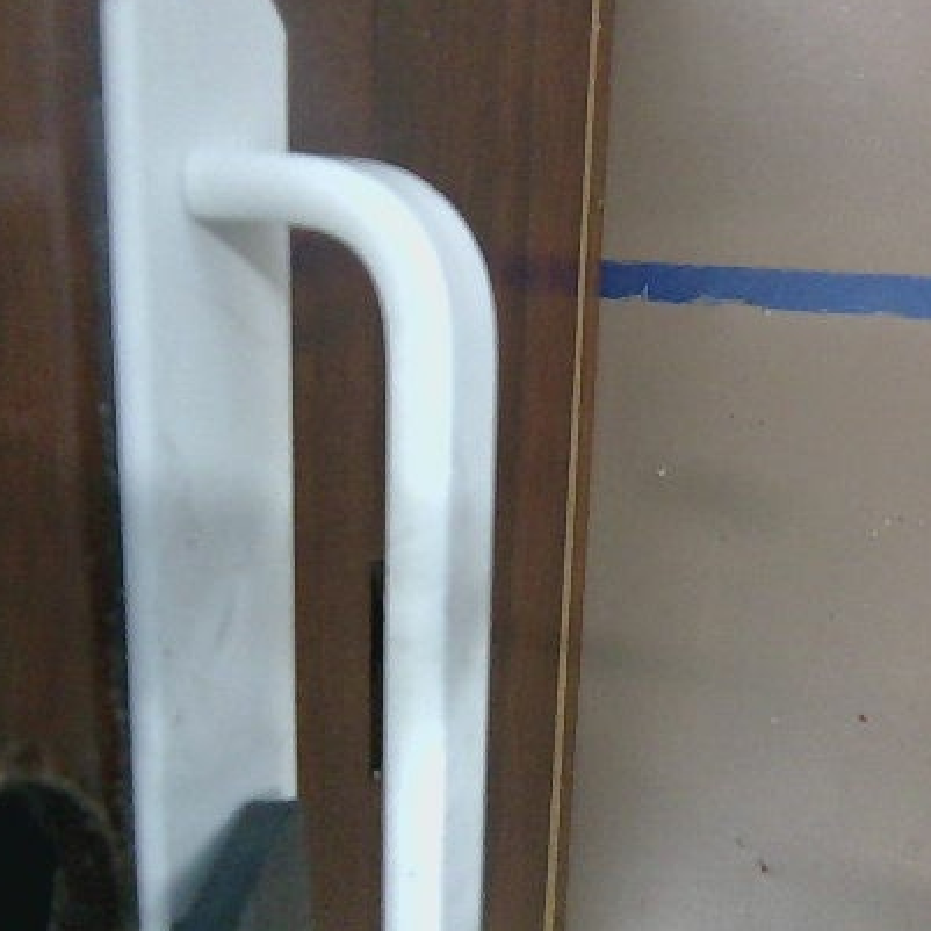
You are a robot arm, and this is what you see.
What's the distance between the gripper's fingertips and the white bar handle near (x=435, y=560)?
2.7 inches
